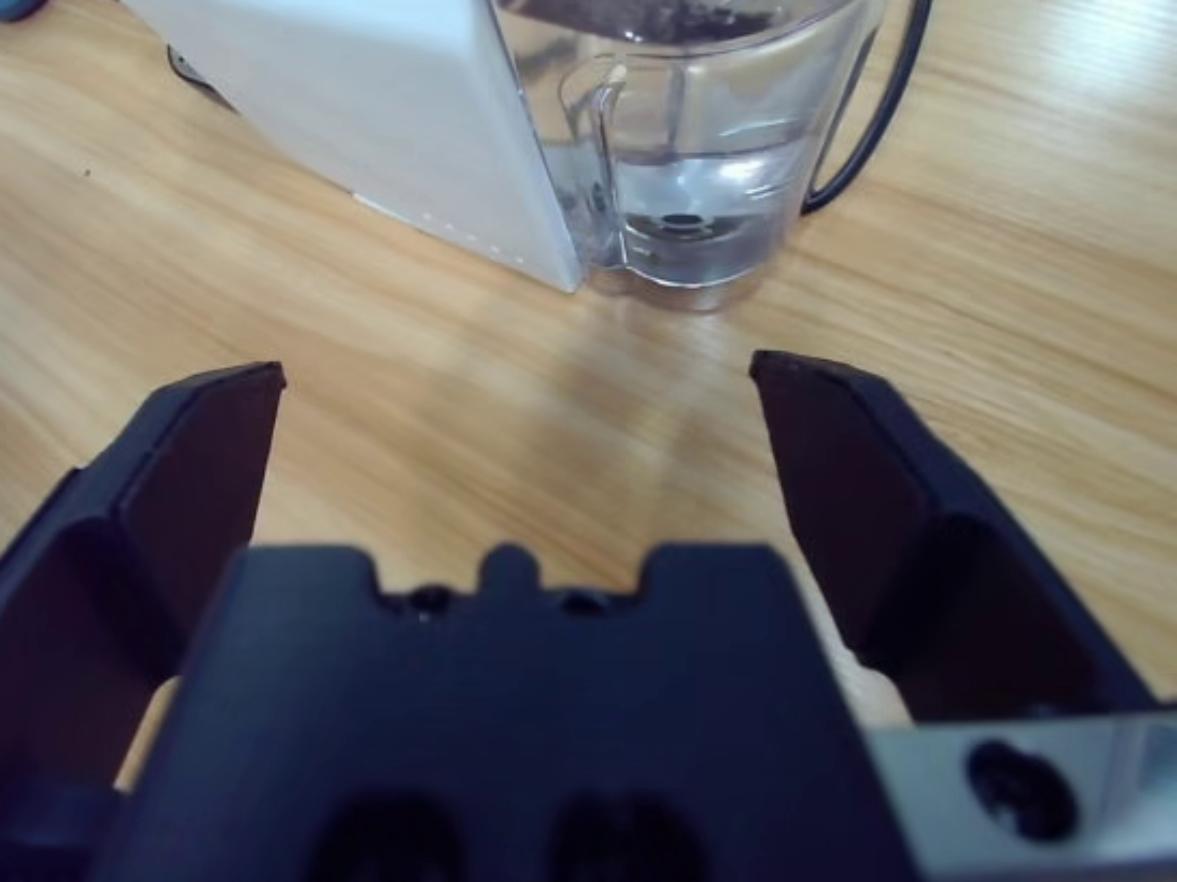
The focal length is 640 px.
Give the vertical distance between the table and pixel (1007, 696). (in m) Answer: About 0.169 metres.
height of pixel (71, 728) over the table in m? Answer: About 0.191 metres.
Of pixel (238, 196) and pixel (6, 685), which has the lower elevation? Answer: Pixel (238, 196).
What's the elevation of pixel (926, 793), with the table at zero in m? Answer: About 0.196 metres.
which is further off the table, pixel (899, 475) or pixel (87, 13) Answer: Pixel (899, 475).
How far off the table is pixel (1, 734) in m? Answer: About 0.201 metres.
